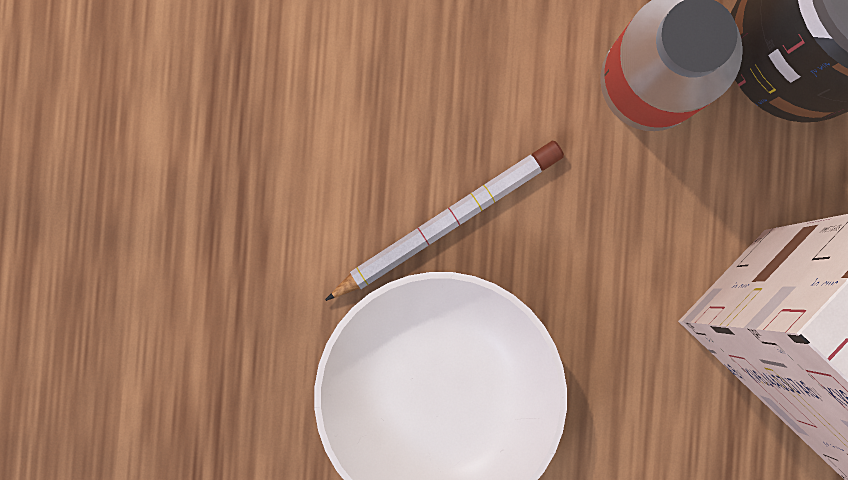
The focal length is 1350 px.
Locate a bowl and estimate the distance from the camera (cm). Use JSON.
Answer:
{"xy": [440, 384], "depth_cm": 63.2}

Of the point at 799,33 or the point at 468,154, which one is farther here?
the point at 468,154

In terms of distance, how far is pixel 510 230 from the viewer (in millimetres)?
639

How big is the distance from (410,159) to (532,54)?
0.252 ft

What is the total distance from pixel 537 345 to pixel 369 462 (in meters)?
0.095

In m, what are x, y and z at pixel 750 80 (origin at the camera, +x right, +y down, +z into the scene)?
(0.149, -0.073, 0.615)

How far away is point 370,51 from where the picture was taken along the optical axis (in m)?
0.643

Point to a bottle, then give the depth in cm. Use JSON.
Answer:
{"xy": [671, 62], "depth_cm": 53.5}

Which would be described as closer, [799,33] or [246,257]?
[799,33]

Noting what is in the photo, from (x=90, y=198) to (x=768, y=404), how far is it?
13.12 inches

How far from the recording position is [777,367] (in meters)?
0.519

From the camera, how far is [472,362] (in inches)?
24.90

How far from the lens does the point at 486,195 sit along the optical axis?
0.630m

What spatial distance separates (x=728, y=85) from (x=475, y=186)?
0.134m

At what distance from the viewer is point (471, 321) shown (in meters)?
0.630

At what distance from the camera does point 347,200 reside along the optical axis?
0.640 meters

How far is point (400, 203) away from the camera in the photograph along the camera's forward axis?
2.098 ft

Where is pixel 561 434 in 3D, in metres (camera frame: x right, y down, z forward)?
(0.062, 0.088, 0.609)
